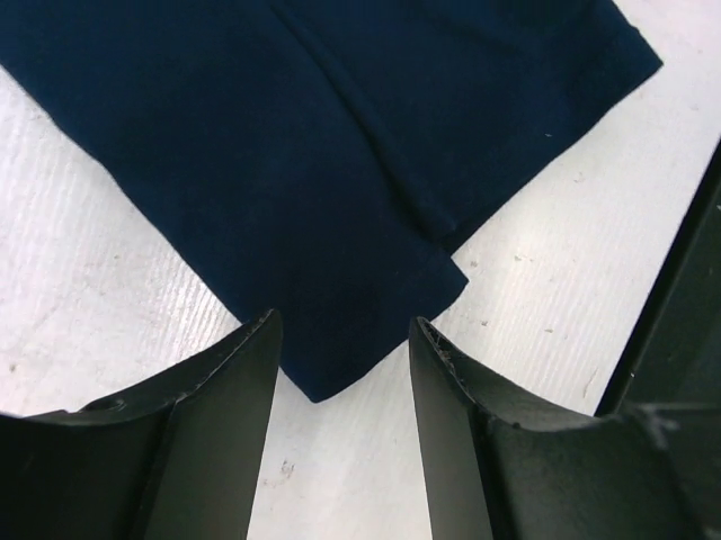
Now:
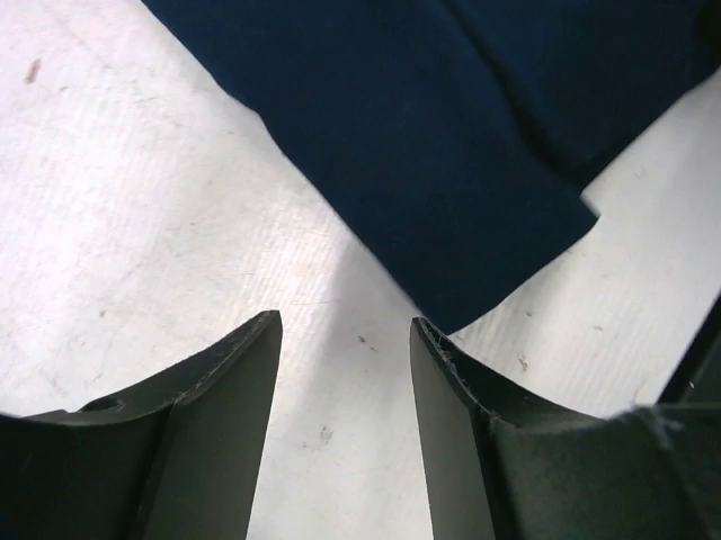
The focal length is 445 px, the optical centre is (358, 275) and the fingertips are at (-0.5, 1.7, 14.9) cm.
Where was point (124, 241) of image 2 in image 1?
[33, 281]
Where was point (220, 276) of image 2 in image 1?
[154, 312]
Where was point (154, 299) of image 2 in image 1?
[77, 345]
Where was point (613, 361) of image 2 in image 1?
[563, 360]
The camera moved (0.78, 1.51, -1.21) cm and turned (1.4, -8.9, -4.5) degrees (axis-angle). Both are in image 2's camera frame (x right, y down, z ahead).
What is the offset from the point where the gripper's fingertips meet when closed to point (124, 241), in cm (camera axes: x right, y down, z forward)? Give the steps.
Match in image 1: (33, 281)
Lens distortion: small
Without the rotation = (33, 281) rotated by (-1.4, 8.9, 4.5) degrees = (129, 270)
Shift in y = 270 - 241 = 29 px
Pixels from centre = 270 - 275 = -5 px
Depth = (focal length · move down - pixels from centre · move ahead) / shift = (445 · 1.51 - (-5) · (-1.21)) / 29 = (671.95 - 6.05) / 29 = 665.9 / 29 = 23.0 cm
Right of the camera = (x - centre x) · depth / focal length = (124 - 358) · 23.0 / 445 = -12.1 cm
Down from the camera = (y - centre y) · depth / focal length = (241 - 275) · 23.0 / 445 = -1.8 cm
Offset = (right, down, depth) - fingertips = (-12.1, -1.8, 23.0) - (-0.5, 1.7, 14.9) = (-11.6, -3.5, 8.1) cm
If I closed now, would that point be between the fingertips? no
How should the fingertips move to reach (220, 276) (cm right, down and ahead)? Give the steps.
Match in image 1: (154, 312)
Lens distortion: small
Without the rotation = (154, 312) rotated by (-1.4, 8.9, 4.5) degrees = (230, 308)
Shift in y = 308 - 276 = 32 px
Pixels from centre = 308 - 275 = 33 px
Depth = (focal length · move down - pixels from centre · move ahead) / shift = (445 · 1.51 - 33 · (-1.21)) / 32 = (671.95 - (-39.93)) / 32 = 711.88 / 32 = 22.2 cm
Right of the camera = (x - centre x) · depth / focal length = (220 - 358) · 22.2 / 445 = -6.9 cm
Down from the camera = (y - centre y) · depth / focal length = (276 - 275) · 22.2 / 445 = 0.0 cm
Offset = (right, down, depth) - fingertips = (-6.9, 0.0, 22.2) - (-0.5, 1.7, 14.9) = (-6.4, -1.7, 7.3) cm
If I closed now, would that point be between the fingertips? no
